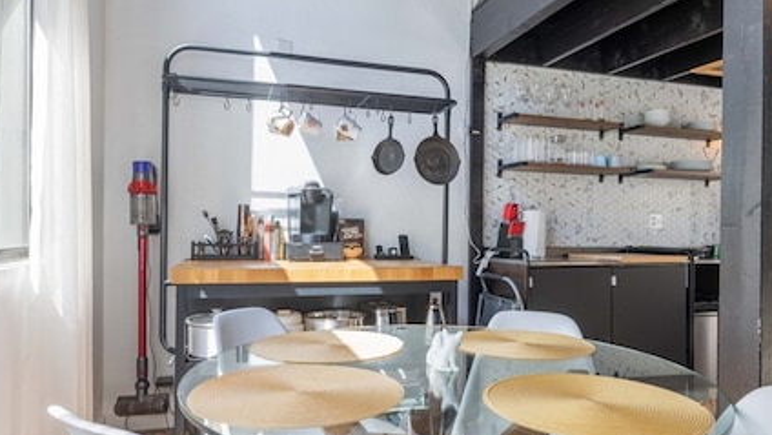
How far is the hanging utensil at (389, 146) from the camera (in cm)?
337.3
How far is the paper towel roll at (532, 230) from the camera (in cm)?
366.0
